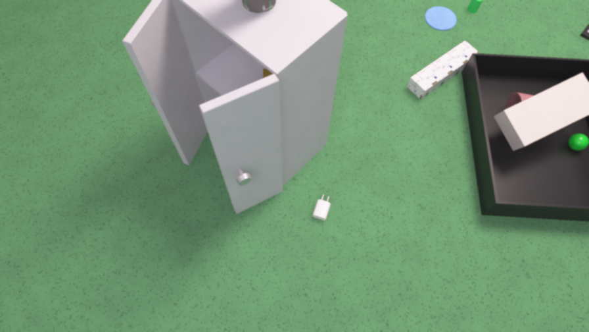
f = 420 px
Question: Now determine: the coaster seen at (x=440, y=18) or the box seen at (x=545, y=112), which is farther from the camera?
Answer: the coaster

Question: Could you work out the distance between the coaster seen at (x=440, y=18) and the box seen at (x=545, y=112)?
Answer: 424 millimetres

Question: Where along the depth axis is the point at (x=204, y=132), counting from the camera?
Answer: 1013 millimetres

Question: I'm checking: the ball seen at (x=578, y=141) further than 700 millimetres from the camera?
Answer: yes

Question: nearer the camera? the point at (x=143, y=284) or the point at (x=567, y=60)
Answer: the point at (x=143, y=284)

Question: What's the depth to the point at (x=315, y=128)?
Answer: 887 millimetres

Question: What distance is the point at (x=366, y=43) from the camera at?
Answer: 1161 millimetres

